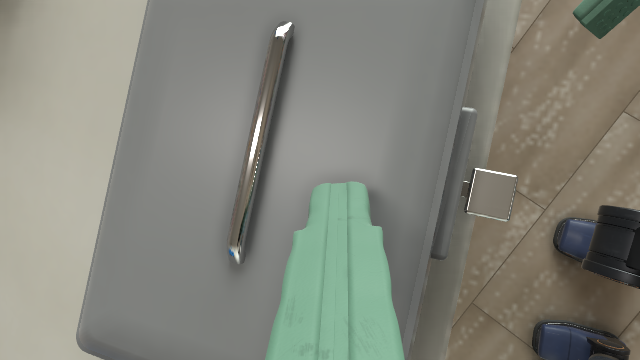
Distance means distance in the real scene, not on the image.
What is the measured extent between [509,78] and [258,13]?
1.050m

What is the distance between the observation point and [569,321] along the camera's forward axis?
1008 mm

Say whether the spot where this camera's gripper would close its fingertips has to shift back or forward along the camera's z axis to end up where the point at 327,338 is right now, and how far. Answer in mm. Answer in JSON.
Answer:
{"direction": "back", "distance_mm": 81}

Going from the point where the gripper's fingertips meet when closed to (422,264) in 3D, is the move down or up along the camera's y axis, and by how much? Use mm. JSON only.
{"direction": "down", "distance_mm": 26}

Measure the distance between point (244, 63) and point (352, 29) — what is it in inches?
2.05

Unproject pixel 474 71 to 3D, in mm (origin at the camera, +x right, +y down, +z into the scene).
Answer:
(91, -64, 246)

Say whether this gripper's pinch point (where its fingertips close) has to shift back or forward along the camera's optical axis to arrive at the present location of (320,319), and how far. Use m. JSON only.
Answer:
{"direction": "back", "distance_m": 0.076}

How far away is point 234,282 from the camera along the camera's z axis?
18.8 centimetres

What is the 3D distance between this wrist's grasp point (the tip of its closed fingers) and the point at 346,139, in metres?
0.029

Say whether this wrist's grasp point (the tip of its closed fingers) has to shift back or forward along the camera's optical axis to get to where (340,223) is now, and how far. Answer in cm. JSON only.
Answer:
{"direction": "back", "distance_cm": 3.5}

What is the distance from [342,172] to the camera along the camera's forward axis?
0.179 meters

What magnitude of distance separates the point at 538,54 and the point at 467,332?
740 mm

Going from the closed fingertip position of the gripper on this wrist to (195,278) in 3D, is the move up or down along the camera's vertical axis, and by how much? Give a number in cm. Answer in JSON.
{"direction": "down", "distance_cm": 3.7}

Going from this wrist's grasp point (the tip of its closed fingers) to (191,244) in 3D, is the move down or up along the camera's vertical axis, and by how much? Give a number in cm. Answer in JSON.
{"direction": "down", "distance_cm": 2.2}

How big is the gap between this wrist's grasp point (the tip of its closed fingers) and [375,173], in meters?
0.020

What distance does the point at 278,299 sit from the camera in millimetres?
183

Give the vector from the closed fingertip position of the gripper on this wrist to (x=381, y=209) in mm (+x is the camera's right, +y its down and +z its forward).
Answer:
(17, 4, 6)

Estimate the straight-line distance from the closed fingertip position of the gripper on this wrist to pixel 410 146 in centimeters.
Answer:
3.7

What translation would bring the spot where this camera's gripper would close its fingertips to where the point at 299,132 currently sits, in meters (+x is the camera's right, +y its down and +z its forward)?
(-0.017, -0.030, 0.017)

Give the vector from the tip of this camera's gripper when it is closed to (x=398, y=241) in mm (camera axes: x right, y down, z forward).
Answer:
(24, 17, 3)
